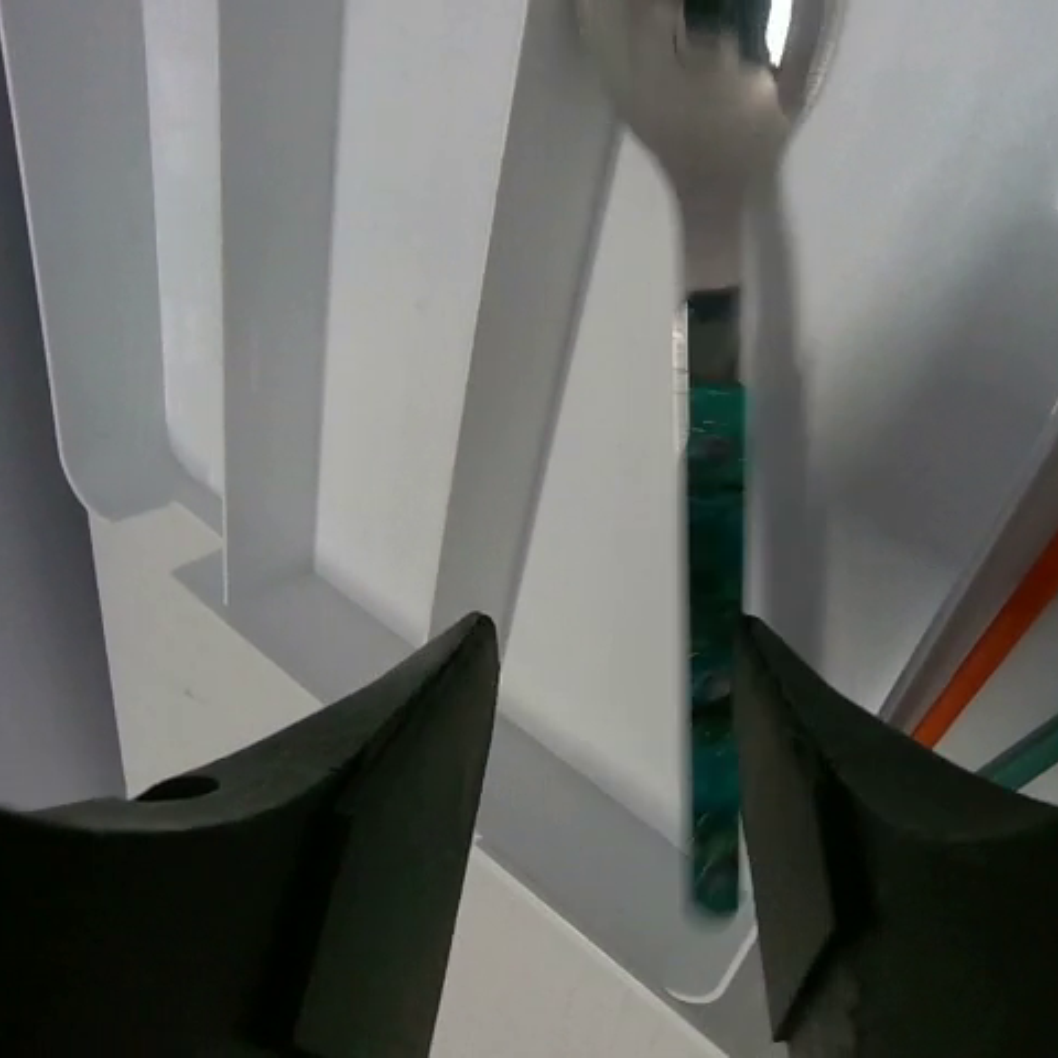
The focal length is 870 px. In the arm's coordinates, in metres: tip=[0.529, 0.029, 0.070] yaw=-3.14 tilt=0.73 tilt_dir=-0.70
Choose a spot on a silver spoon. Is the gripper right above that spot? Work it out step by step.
Silver spoon: pixel (710, 78)
Where the gripper would land: (753, 538)
Gap right in the image ~ -0.011 m
Gap up in the image ~ 0.088 m
Image right, in the arm's axes = (cos(yaw), sin(yaw)) = (cos(-3.14), sin(-3.14)) = (-1.000, -0.002)
Image up, in the arm's axes = (-sin(yaw), cos(yaw)) = (0.002, -1.000)
Move = gap right * image right + gap up * image up = -0.011 * (-1.000, -0.002) + 0.088 * (0.002, -1.000) = (0.011, -0.088) m
New position = tip + move = (0.529, 0.029) + (0.011, -0.088) = (0.540, -0.059) m
Distance to move = sqrt(0.011**2 + (-0.088)**2) = 0.089 m
Lined up (within 0.02 m)? 0.089 >= 0.02, so no
